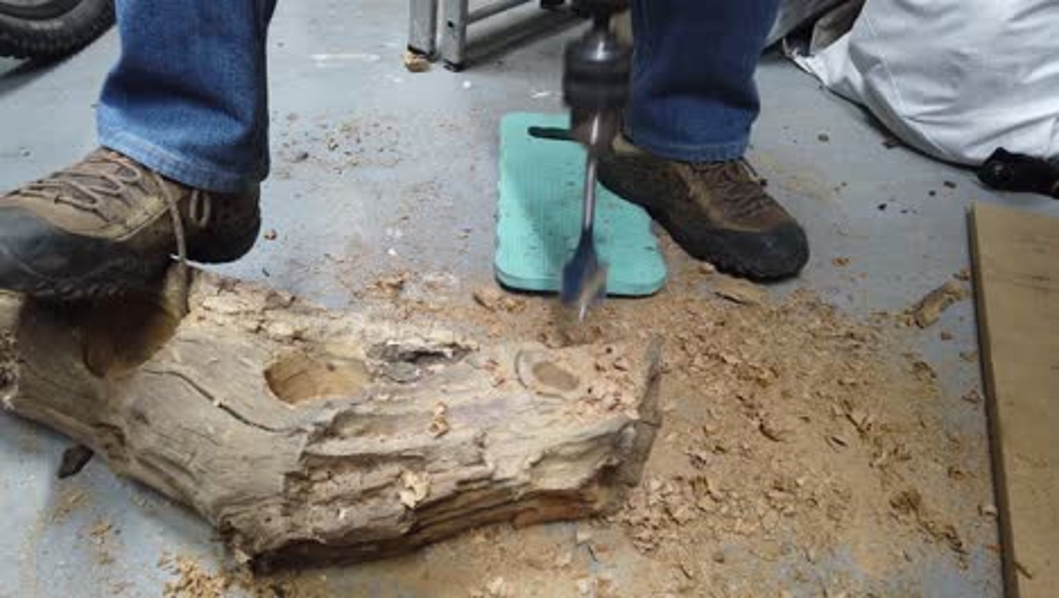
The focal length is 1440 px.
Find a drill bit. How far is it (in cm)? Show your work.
Location: (584, 257)
Edge pixels: (580, 320), (591, 155)
Apparent size = √((591 − 580)² + (320 − 155)²) = 165 px
Physical size ≈ 14.8 cm
Distance from the camera = focal length × physical size ÷ apparent size = 1440 × 14.8 ÷ 165 = 129.2 cm
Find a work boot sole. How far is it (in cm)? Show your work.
Location: (713, 238)
Edge pixels: (600, 180), (797, 270)
Apparent size = √((797 − 600)² + (270 − 180)²) = 217 px
Physical size ≈ 24.5 cm
Distance from the camera = focal length × physical size ÷ apparent size = 1440 × 24.5 ÷ 217 = 162.6 cm
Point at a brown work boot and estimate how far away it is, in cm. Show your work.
Location: (711, 211)
Edge pixels: (607, 157), (806, 259)
Apparent size = √((806 − 607)² + (259 − 157)²) = 224 px
Physical size ≈ 25.7 cm
Distance from the camera = focal length × physical size ÷ apparent size = 1440 × 25.7 ÷ 224 = 165.2 cm
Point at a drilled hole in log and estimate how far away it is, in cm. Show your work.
Location: (315, 377)
Edge pixels: (265, 379), (369, 377)
Apparent size = √((369 − 265)² + (379 − 377)²) = 104 px
Physical size ≈ 9.1 cm
Distance from the camera = focal length × physical size ÷ apparent size = 1440 × 9.1 ÷ 104 = 126.0 cm
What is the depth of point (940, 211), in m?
1.798
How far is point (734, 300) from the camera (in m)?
1.581
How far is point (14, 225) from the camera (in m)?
1.231
